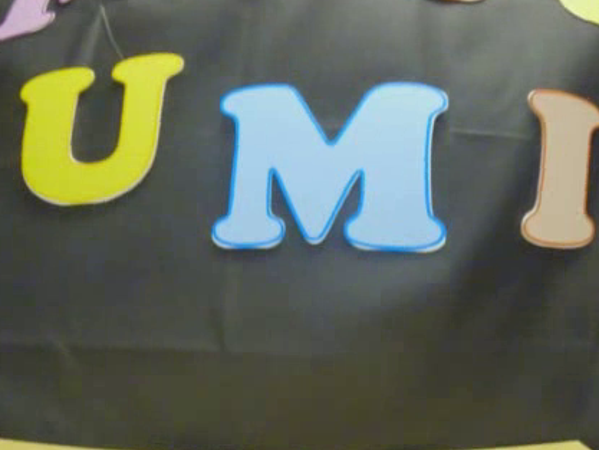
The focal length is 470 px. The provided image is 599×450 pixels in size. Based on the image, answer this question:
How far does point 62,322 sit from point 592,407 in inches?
31.95

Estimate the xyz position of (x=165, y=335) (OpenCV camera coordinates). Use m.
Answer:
(-0.188, 0.164, 0.602)

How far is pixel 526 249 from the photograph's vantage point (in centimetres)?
60.2

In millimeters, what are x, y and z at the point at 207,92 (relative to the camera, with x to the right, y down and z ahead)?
(-129, -216, 615)

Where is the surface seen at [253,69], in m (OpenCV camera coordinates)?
(-0.067, -0.249, 0.609)

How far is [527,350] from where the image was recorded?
23.20 inches

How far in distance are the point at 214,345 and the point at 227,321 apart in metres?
0.043

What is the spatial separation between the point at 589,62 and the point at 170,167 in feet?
2.047

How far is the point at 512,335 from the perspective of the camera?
0.594 m

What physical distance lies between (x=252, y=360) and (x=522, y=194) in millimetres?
463

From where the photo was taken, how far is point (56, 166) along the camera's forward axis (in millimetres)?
613

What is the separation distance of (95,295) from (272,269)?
0.261 metres

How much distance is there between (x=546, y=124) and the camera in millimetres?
582

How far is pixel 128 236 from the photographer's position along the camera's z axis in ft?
2.023

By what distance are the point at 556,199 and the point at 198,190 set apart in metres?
0.492

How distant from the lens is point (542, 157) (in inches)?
23.46

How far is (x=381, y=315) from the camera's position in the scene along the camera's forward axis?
59.9 cm

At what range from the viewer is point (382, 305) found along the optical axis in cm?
60.1
